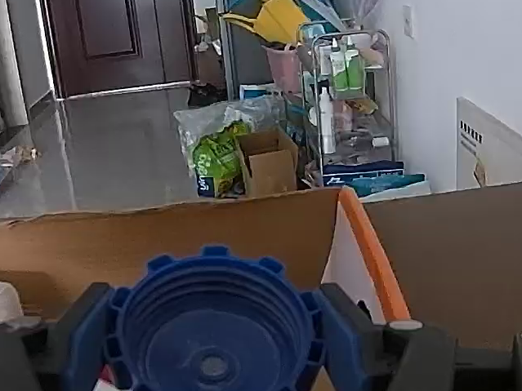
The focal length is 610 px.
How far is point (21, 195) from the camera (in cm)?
287.8
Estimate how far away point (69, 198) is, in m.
2.776
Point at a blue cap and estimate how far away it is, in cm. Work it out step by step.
Pixel: (215, 347)
Edge pixels: (108, 319), (317, 371)
Span in pixels = sqrt((317 - 108)**2 + (371 - 319)**2) = 215 px
Actual span ~ 4.5 cm
Distance = focal length * actual span / span in pixels = 610 * 4.5 / 215 = 12.8 cm
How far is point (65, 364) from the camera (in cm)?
9.6
